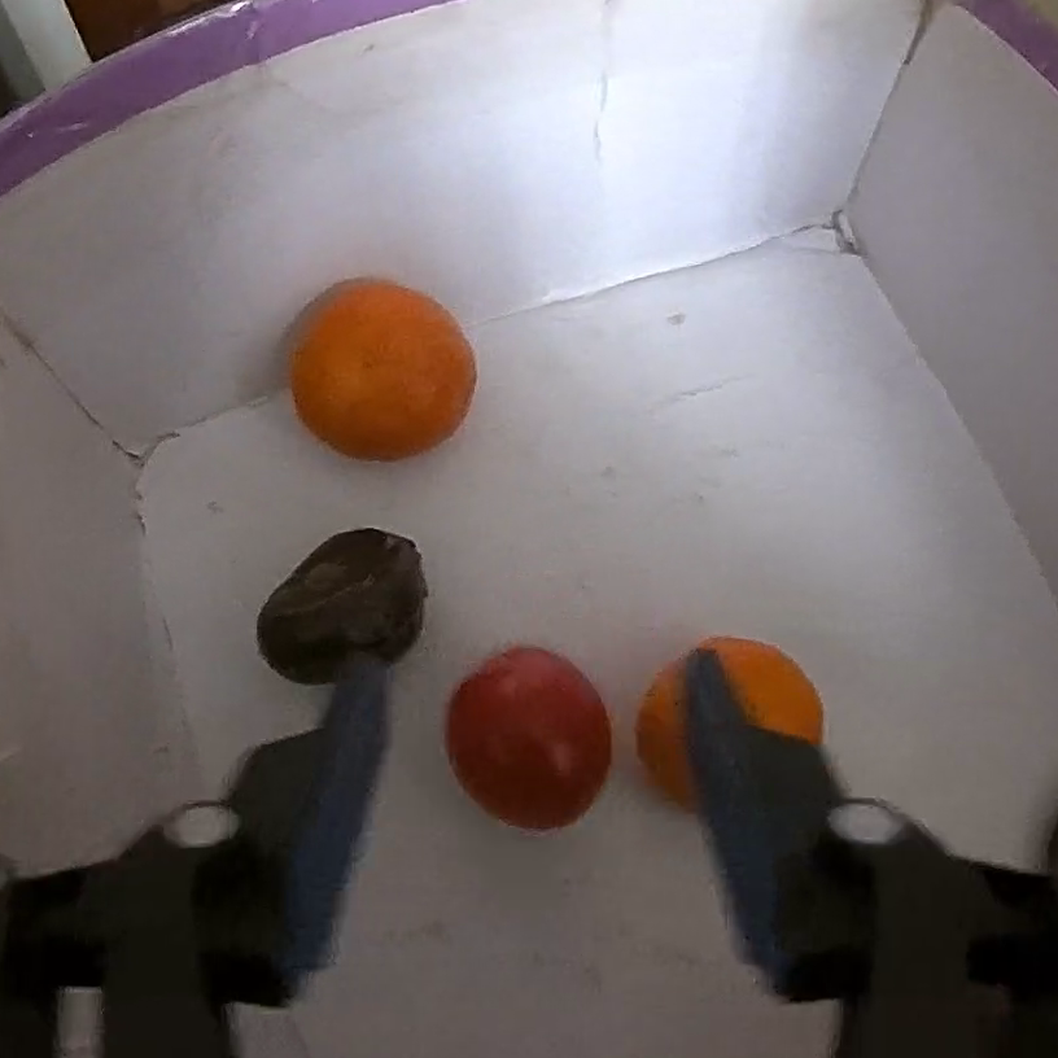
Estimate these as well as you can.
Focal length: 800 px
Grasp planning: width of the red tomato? 37 millimeters
